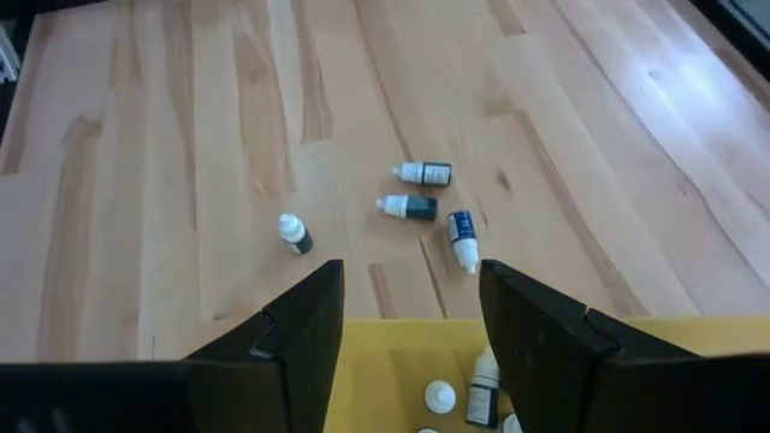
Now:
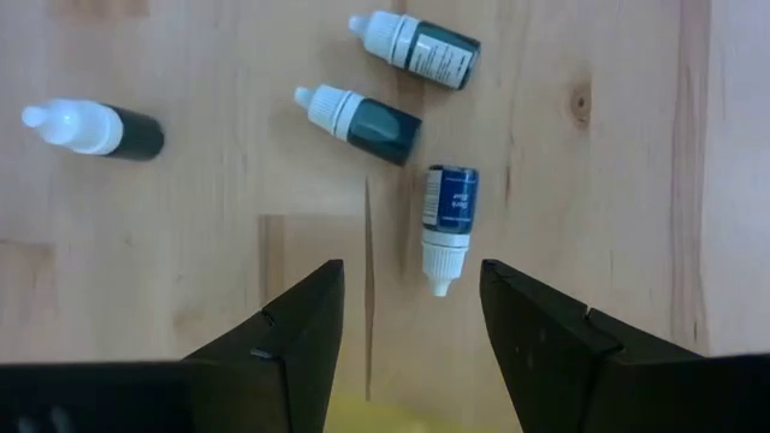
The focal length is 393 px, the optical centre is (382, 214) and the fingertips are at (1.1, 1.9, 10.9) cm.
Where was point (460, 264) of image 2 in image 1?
[476, 253]
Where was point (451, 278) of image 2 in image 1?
[474, 261]
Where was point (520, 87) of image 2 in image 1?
[473, 179]
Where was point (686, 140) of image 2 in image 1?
[556, 184]
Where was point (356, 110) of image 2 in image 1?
[407, 200]
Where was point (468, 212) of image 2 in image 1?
[471, 228]
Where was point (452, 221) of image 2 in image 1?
[465, 233]
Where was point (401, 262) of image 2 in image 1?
[448, 272]
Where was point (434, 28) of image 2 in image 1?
[430, 163]
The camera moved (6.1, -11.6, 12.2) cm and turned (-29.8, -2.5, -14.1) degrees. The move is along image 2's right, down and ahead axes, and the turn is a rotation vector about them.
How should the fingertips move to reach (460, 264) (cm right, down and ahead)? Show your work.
Match in image 1: (476, 253)
Lens distortion: small
With the camera's turn undone = (476, 253) rotated by (29.8, 2.5, 14.1) degrees = (516, 67)
Shift in y = 67 - 264 = -197 px
Pixels from centre = 67 - 214 = -147 px
Depth = (focal length * move down - pixels from centre * move ahead) / shift = (393 * (-11.6) - (-147) * 12.2) / (-197) = (-4558.8 - (-1793.4)) / (-197) = -2765.4 / (-197) = 14.0 cm
Right of the camera = (x - centre x) * depth / focal length = (460 - 382) * 14.0 / 393 = 2.8 cm
Down from the camera = (y - centre y) * depth / focal length = (264 - 214) * 14.0 / 393 = 1.8 cm
From the fingertips = (right, down, depth) - fingertips = (2.8, 1.8, 14.0) - (1.1, 1.9, 10.9) = (1.7, -0.1, 3.1) cm
Between the fingers? no
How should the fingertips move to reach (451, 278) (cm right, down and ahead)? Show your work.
Match in image 1: (474, 261)
Lens distortion: small
With the camera's turn undone = (474, 261) rotated by (29.8, 2.5, 14.1) degrees = (510, 75)
Shift in y = 75 - 278 = -203 px
Pixels from centre = 75 - 214 = -139 px
Depth = (focal length * move down - pixels from centre * move ahead) / shift = (393 * (-11.6) - (-139) * 12.2) / (-203) = (-4558.8 - (-1695.8)) / (-203) = -2863 / (-203) = 14.1 cm
Right of the camera = (x - centre x) * depth / focal length = (451 - 382) * 14.1 / 393 = 2.5 cm
Down from the camera = (y - centre y) * depth / focal length = (278 - 214) * 14.1 / 393 = 2.3 cm
From the fingertips = (right, down, depth) - fingertips = (2.5, 2.3, 14.1) - (1.1, 1.9, 10.9) = (1.4, 0.4, 3.2) cm
Between the fingers? no
